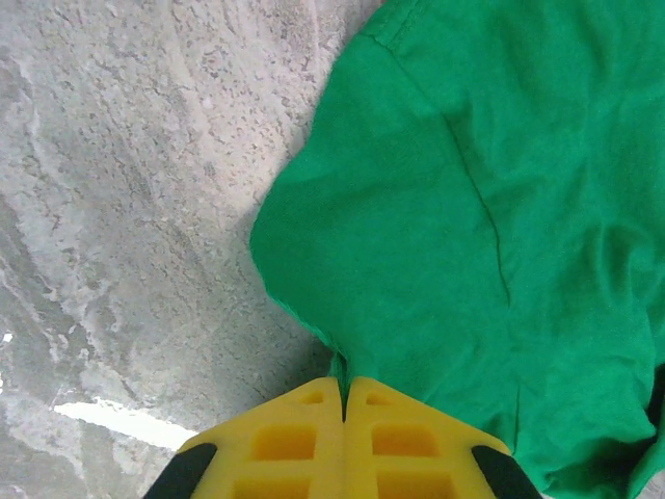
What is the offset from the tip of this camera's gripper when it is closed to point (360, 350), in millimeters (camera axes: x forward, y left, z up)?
(66, -7, -4)

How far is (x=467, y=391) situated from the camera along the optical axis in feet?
0.618

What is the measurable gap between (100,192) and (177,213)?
2.0 centimetres

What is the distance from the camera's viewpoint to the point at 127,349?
0.118 meters

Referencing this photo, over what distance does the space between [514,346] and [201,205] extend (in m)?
0.157

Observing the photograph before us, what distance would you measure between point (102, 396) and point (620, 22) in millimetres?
236

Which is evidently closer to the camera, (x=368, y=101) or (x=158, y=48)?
(x=158, y=48)

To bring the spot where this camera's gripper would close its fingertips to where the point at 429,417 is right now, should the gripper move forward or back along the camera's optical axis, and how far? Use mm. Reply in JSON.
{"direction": "back", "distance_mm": 21}

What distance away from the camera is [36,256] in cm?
10.4

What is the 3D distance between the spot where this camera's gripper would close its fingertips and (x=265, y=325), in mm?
52

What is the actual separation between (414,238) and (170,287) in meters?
0.089

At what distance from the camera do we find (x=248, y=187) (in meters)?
0.126

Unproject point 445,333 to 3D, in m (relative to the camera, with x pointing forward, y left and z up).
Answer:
(0.175, -0.046, -0.036)

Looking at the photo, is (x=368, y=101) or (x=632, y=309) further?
(x=632, y=309)

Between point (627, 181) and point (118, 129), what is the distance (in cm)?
21.1

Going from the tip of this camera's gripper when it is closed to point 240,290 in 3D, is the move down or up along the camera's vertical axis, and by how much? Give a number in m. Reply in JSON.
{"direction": "up", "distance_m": 0.022}

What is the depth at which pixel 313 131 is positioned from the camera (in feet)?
0.433

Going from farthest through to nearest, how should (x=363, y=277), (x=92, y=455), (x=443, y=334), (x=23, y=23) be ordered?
1. (x=443, y=334)
2. (x=363, y=277)
3. (x=92, y=455)
4. (x=23, y=23)

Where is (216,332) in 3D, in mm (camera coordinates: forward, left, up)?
(130, 39, -26)

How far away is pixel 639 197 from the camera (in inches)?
7.60

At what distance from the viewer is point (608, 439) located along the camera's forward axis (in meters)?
0.245

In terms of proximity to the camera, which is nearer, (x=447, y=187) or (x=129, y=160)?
(x=129, y=160)

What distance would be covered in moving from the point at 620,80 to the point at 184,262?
194 millimetres

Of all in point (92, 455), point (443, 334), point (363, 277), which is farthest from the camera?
point (443, 334)

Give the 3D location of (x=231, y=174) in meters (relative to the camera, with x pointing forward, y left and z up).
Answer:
(0.123, 0.032, 0.023)

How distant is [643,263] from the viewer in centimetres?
20.3

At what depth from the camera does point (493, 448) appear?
6.2 centimetres
